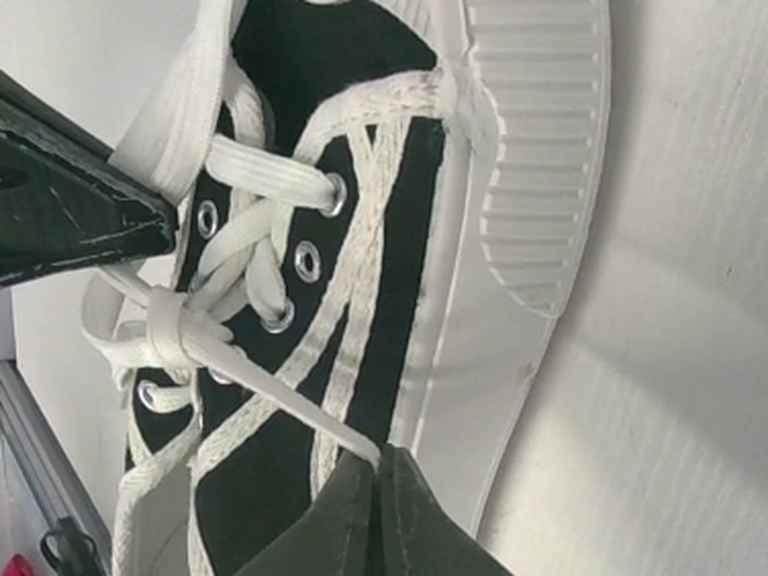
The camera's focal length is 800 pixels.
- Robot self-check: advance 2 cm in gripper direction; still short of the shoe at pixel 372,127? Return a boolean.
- True
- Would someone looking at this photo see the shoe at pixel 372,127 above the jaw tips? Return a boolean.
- True
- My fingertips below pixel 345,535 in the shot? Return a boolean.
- False
